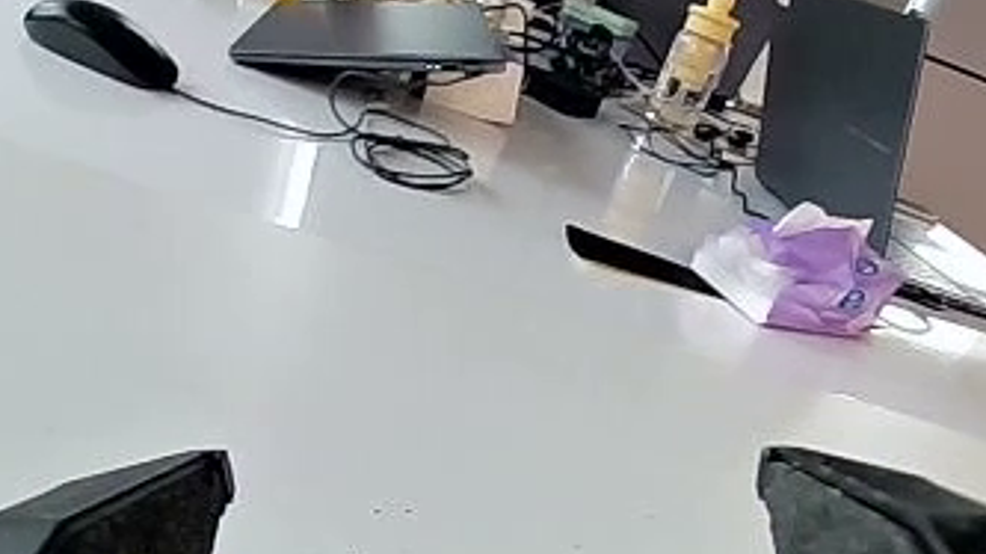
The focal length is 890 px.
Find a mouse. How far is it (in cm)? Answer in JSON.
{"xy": [81, 31], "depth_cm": 60.7}
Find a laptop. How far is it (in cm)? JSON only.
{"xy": [424, 28], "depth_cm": 87.9}
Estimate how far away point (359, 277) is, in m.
0.48
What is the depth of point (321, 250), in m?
0.48
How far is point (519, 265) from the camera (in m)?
0.58
